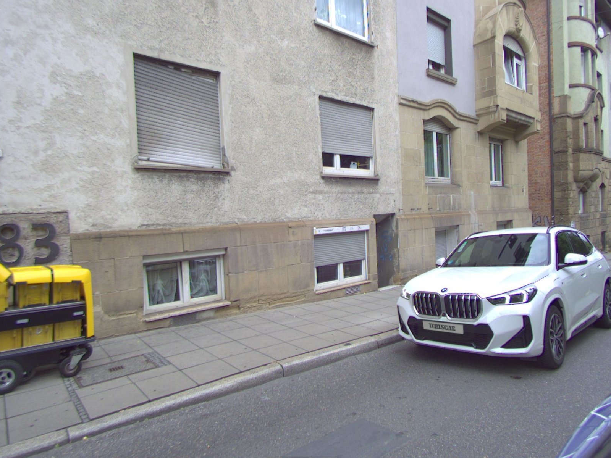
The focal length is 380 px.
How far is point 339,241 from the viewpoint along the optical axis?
28.0 ft

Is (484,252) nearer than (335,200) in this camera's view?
Yes

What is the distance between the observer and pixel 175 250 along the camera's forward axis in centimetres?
600

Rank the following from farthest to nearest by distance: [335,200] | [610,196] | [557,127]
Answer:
[610,196]
[557,127]
[335,200]

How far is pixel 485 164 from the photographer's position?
43.2ft

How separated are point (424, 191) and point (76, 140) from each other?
8626 mm

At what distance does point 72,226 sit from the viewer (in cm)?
519

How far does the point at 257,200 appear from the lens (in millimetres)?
7152

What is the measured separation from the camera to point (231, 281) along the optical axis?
6702mm

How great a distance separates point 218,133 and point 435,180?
740cm

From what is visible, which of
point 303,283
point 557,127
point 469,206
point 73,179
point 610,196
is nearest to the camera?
point 73,179

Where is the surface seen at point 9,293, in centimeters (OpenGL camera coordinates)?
(-332, -70, -420)

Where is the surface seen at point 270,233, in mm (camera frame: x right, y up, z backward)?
(-661, -79, -7211)

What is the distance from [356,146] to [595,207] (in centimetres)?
1956

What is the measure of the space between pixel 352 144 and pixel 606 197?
23158mm

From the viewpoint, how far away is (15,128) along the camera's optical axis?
4.77 metres

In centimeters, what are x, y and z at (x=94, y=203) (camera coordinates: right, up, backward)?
(-301, 36, -535)

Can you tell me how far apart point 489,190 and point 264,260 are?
976 centimetres

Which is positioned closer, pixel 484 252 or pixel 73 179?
pixel 73 179

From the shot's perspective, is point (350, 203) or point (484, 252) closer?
point (484, 252)

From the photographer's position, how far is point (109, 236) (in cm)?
541

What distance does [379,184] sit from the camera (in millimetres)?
9465

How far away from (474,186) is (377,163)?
4.94 m
